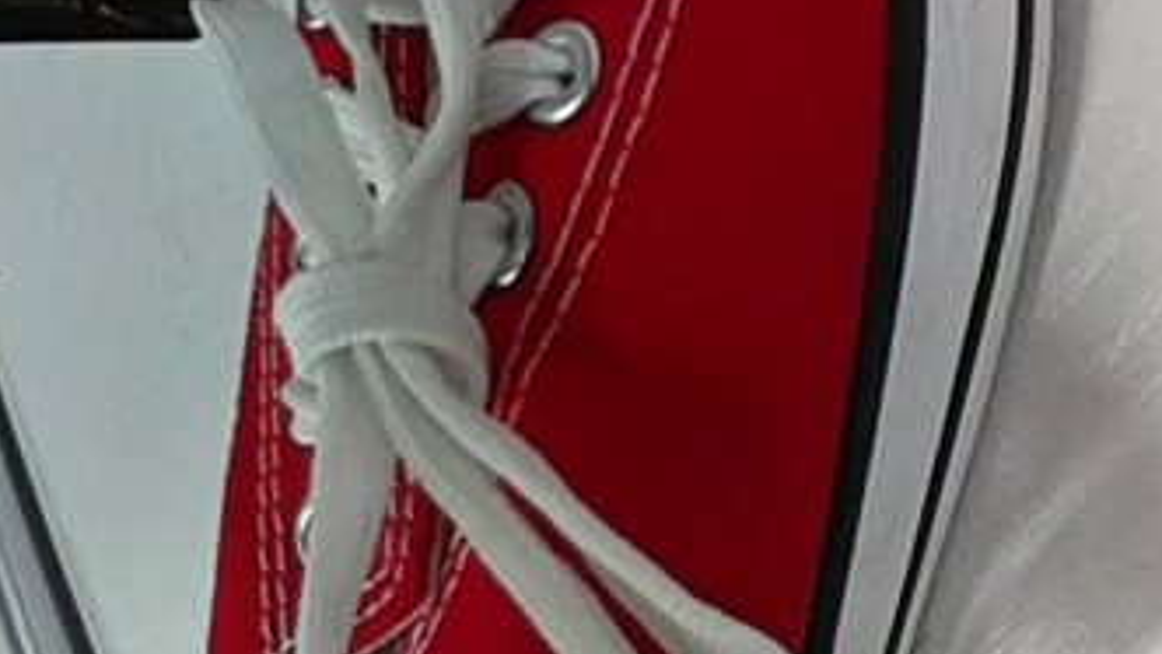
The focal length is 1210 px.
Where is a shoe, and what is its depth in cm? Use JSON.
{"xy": [645, 106], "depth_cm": 10.3}
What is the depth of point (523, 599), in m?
0.098
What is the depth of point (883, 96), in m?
0.101
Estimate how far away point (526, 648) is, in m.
0.104
